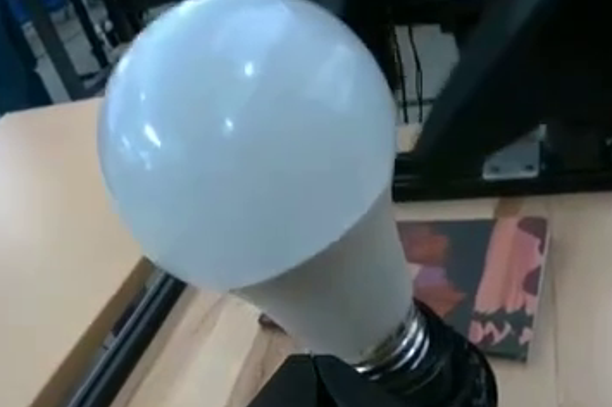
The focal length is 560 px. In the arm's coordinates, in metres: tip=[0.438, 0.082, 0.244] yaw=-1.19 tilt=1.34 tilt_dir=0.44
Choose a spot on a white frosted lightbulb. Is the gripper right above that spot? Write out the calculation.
White frosted lightbulb: pixel (247, 137)
Going straight down, the gripper lands at: (313, 378)
Offset right in the image ≈ 0.000 m
Offset up in the image ≈ 0.005 m
Image right, in the arm's axes = (cos(yaw), sin(yaw)) = (cos(-1.19), sin(-1.19)) = (0.372, -0.928)
Image up, in the arm's axes = (-sin(yaw), cos(yaw)) = (0.928, 0.372)
Move = offset right × image right + offset up × image up = 0.000 × (0.372, -0.928) + 0.005 × (0.928, 0.372) = (0.005, 0.002) m
Target = tip + move = (0.438, 0.082) + (0.005, 0.002) = (0.443, 0.084) m
Distance to move = √(0.005² + 0.002²) = 0.005 m
Lined up (within 0.02 m)? 0.005 < 0.02, so yes
